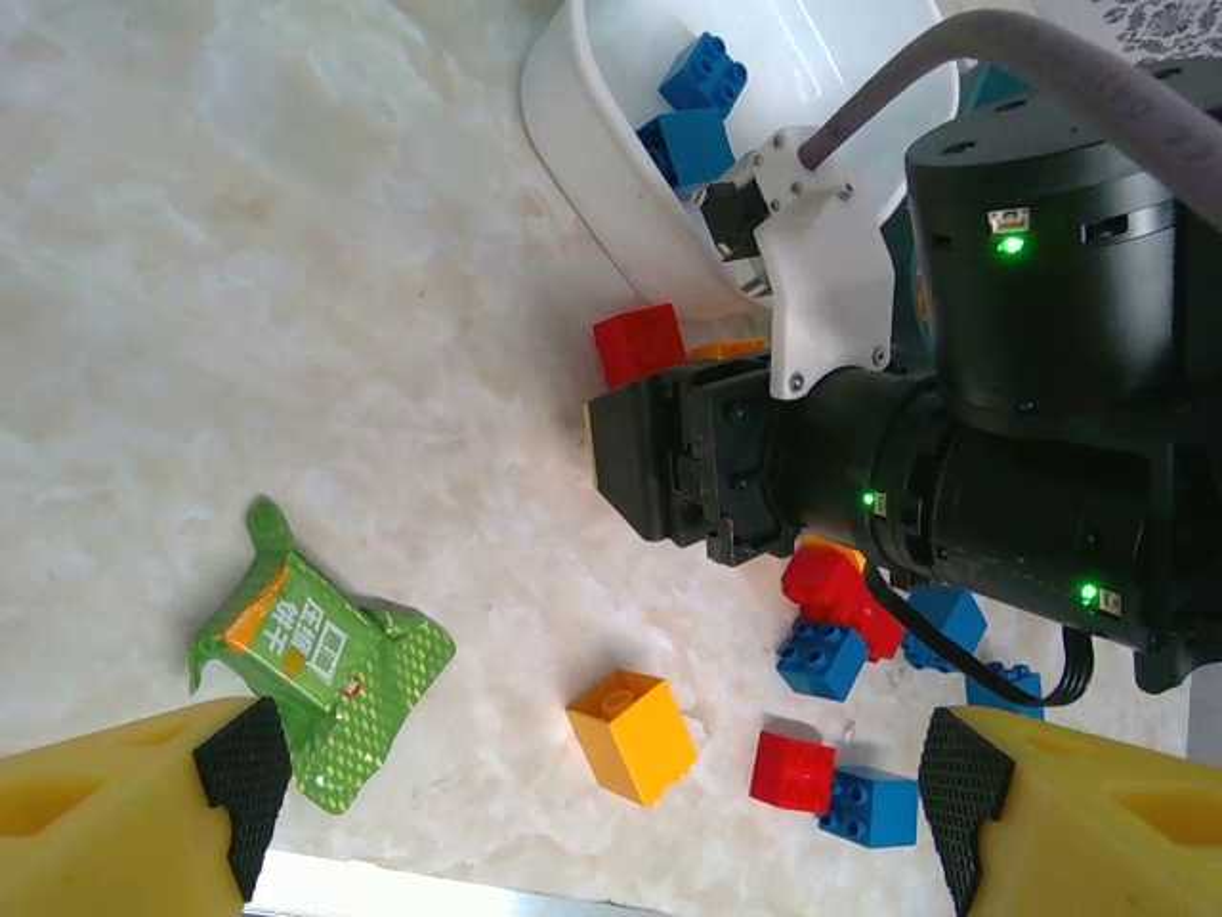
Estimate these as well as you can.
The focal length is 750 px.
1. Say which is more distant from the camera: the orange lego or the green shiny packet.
The orange lego
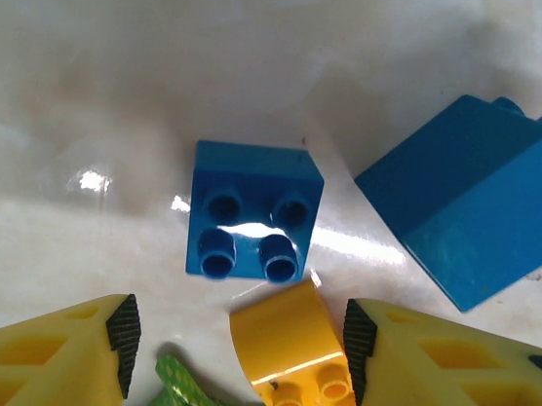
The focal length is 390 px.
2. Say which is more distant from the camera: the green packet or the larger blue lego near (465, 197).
The green packet
